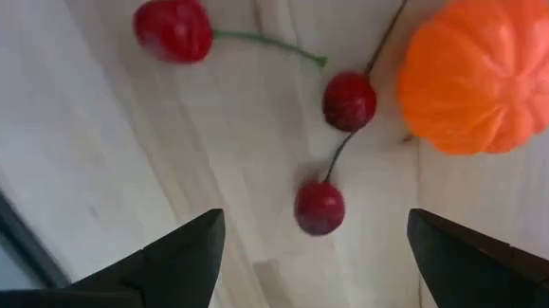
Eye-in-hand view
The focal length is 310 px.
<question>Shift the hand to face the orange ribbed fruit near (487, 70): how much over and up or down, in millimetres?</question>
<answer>Right by 42 millimeters and up by 52 millimeters.</answer>
